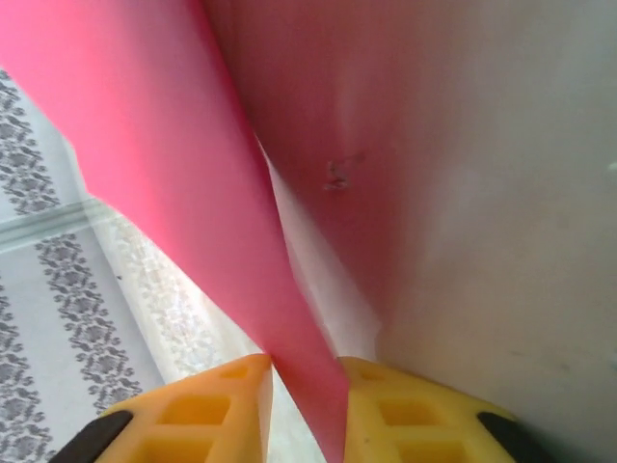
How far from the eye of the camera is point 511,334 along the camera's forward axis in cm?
5.7

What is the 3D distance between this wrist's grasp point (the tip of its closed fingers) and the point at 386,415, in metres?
0.031

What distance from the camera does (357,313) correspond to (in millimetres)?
90

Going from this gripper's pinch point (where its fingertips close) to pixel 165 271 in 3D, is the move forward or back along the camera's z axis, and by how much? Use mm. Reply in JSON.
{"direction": "forward", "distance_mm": 180}

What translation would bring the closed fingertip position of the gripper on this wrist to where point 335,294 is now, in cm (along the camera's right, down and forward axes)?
(0.7, -1.9, 0.1)

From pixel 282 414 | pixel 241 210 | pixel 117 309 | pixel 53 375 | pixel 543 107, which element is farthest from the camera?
pixel 117 309

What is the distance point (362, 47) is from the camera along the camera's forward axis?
61mm

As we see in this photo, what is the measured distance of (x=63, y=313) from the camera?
20.89 inches

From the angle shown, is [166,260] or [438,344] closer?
[438,344]

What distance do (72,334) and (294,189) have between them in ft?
1.845

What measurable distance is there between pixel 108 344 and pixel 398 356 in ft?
1.857

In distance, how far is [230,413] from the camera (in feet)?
0.209

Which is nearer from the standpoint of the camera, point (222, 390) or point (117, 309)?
point (222, 390)

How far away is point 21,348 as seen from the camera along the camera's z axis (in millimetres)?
494

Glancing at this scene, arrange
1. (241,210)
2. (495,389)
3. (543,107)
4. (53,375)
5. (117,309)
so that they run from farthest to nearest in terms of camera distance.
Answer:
(117,309) > (53,375) > (241,210) > (495,389) > (543,107)

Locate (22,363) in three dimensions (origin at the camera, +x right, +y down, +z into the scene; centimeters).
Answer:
(-36.4, 16.7, 48.9)

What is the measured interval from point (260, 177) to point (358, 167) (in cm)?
2.5

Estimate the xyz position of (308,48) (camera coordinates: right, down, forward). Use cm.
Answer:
(0.1, -3.5, 7.2)

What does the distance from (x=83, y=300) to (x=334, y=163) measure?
580 millimetres

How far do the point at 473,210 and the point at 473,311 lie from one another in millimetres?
17

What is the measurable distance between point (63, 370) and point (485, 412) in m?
0.588

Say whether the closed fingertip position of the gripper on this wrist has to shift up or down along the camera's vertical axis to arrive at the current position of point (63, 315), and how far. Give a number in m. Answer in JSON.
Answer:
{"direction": "down", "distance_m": 0.080}

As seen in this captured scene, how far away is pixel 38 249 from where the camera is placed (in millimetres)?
539

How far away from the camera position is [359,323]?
91 mm

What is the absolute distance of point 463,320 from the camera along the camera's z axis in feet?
0.209

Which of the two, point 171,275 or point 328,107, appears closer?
point 328,107

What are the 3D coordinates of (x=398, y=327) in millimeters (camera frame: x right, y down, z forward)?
(20, 19, 79)
